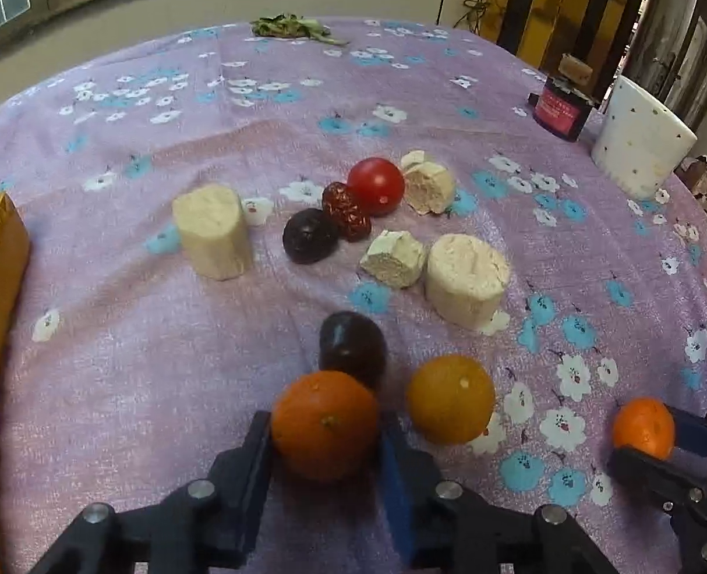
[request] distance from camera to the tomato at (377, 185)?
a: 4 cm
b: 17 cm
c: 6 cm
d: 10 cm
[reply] b
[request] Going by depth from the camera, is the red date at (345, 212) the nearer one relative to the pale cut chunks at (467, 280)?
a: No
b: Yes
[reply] a
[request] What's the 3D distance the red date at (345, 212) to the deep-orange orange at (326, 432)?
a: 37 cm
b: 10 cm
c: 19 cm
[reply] b
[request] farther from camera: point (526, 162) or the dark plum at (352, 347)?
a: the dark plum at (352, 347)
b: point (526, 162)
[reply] b
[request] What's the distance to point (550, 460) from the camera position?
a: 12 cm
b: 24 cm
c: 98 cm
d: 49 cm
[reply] a
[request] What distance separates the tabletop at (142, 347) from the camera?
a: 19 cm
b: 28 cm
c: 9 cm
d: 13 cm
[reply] d
